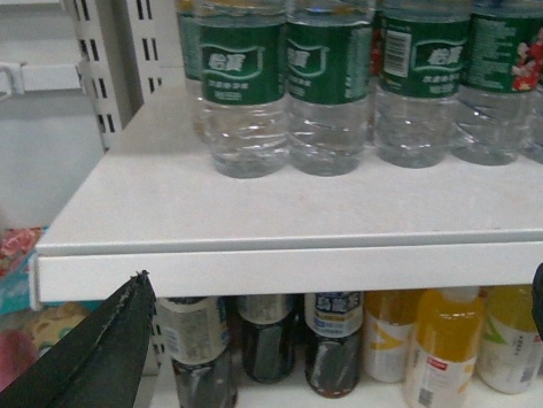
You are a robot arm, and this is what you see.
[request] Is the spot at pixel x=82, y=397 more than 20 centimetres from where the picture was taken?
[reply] No.
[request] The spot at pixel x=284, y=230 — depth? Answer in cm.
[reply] About 30.0 centimetres.
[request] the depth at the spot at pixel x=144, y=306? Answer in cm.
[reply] About 9.5 centimetres.
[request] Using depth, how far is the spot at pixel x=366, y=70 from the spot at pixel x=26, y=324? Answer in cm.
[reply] About 44.4 centimetres.
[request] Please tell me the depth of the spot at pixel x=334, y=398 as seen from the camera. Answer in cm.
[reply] About 52.5 centimetres.
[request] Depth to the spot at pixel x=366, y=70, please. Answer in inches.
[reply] About 12.8 inches.
